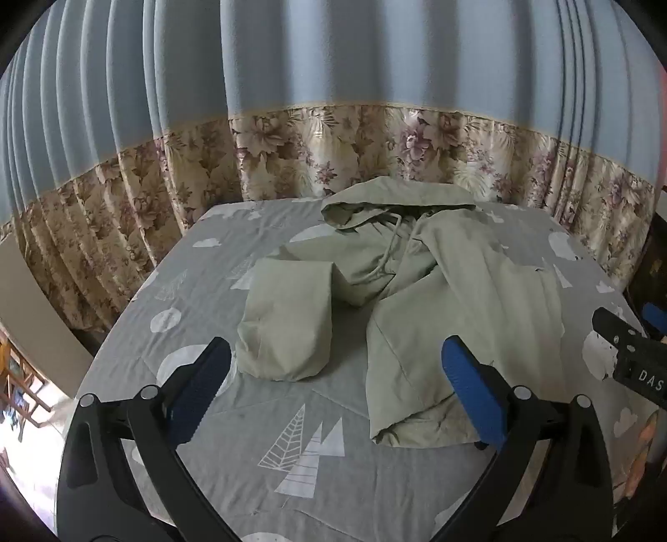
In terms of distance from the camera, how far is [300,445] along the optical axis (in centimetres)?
20.6

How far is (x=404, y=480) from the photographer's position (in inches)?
6.62

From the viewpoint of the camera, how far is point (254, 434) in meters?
0.21

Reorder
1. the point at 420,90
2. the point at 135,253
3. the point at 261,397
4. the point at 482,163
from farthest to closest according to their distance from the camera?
the point at 135,253 → the point at 482,163 → the point at 420,90 → the point at 261,397

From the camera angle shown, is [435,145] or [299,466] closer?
[299,466]

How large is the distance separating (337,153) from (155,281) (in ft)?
1.69

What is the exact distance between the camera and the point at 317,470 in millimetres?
184

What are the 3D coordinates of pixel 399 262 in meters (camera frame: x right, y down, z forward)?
(0.101, -0.007, 0.383)

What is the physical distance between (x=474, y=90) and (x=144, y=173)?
1034 millimetres

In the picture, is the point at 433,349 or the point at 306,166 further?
the point at 306,166

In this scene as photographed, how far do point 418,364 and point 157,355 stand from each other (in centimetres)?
34.0

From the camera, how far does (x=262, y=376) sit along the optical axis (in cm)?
25.1

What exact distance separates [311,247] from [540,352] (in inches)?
13.80

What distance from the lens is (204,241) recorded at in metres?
0.53

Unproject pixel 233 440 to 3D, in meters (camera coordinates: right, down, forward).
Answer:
(-0.103, 0.178, 0.206)

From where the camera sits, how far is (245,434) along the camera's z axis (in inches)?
8.38

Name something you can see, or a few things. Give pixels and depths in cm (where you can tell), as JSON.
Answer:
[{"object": "wooden chair", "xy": [21, 388]}, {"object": "pale green hooded jacket", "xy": [450, 309], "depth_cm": 28.8}, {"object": "grey patterned bed sheet", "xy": [234, 480]}]

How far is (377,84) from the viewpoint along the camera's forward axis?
555 millimetres
